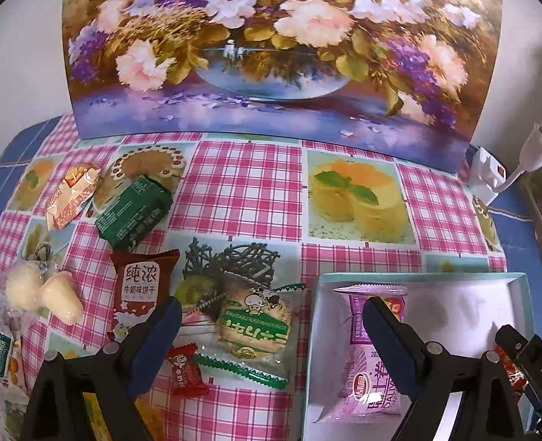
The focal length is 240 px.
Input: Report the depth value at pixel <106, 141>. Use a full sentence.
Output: From the lens, pixel <106, 141> is about 27.8 centimetres away.
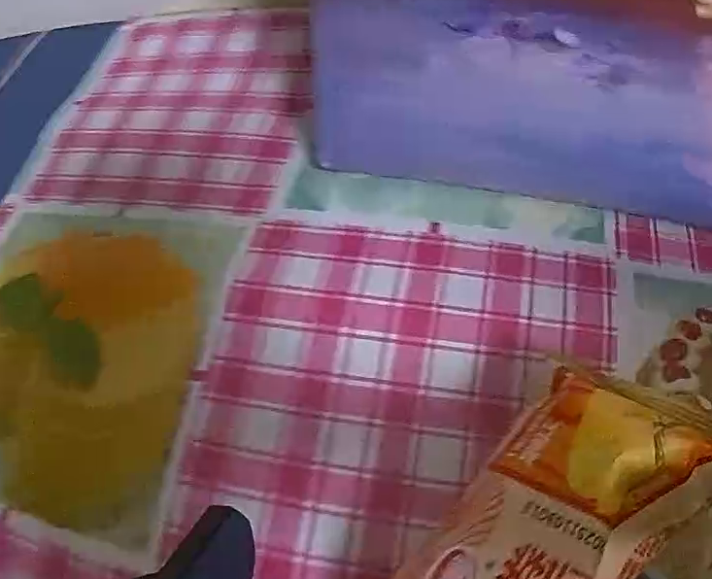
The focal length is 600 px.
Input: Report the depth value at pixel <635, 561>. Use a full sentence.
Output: From the lens, pixel <635, 561> is about 11.9 centimetres away.
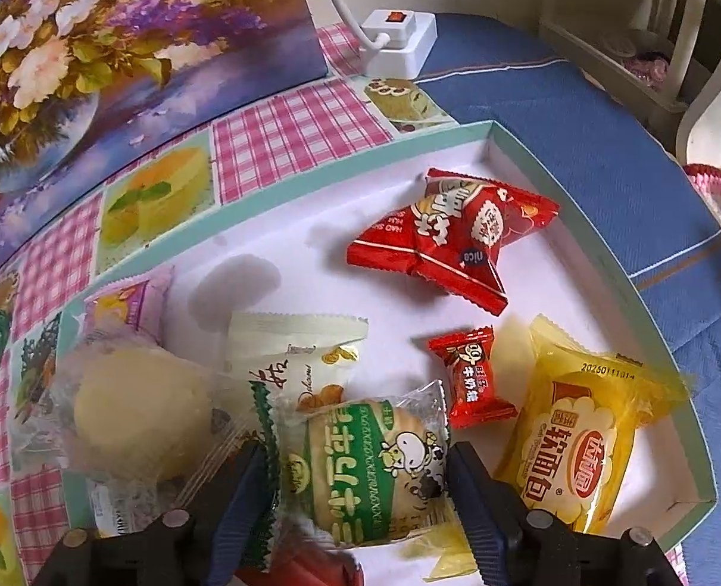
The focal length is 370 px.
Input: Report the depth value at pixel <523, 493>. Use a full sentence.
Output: From the lens, pixel <523, 493> is about 9.2 centimetres away.
